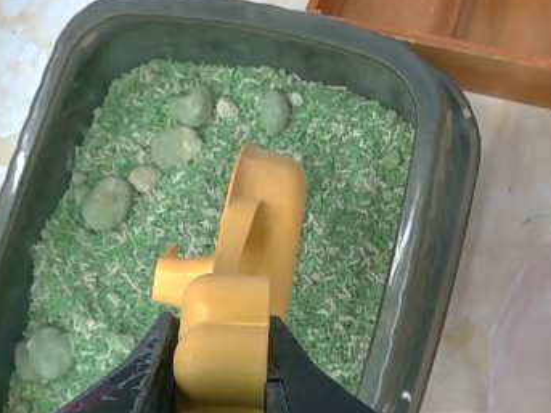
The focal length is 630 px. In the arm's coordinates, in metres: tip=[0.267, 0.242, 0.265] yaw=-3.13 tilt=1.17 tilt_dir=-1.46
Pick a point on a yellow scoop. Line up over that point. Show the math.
Yellow scoop: pixel (228, 291)
Spot straight below the gripper: (225, 325)
Gap right in the picture ≈ 0.007 m
Gap up in the picture ≈ 0.002 m
Picture right, in the arm's axes = (cos(yaw), sin(yaw)) = (cos(-3.13), sin(-3.13)) = (-1.000, -0.012)
Picture up, in the arm's axes = (-sin(yaw), cos(yaw)) = (0.012, -1.000)
Move = gap right × picture right + gap up × picture up = 0.007 × (-1.000, -0.012) + 0.002 × (0.012, -1.000) = (-0.007, -0.002) m
New position = tip + move = (0.267, 0.242) + (-0.007, -0.002) = (0.260, 0.240) m
Length of the move = √((-0.007)² + (-0.002)²) = 0.007 m
Lined up before moving (within 0.02 m)? 0.007 < 0.02, so yes
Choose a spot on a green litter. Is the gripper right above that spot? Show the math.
Green litter: pixel (354, 145)
Spot straight below the gripper: (225, 325)
Gap right in the picture ≈ 0.030 m
Gap up in the picture ≈ 0.147 m
Picture right, in the arm's axes = (cos(yaw), sin(yaw)) = (cos(-3.13), sin(-3.13)) = (-1.000, -0.012)
Picture up, in the arm's axes = (-sin(yaw), cos(yaw)) = (0.012, -1.000)
Move = gap right × picture right + gap up × picture up = 0.030 × (-1.000, -0.012) + 0.147 × (0.012, -1.000) = (-0.028, -0.147) m
New position = tip + move = (0.267, 0.242) + (-0.028, -0.147) = (0.239, 0.095) m
Length of the move = √((-0.028)² + (-0.147)²) = 0.150 m
Lined up (within 0.02 m)? 0.150 ≥ 0.02, so no
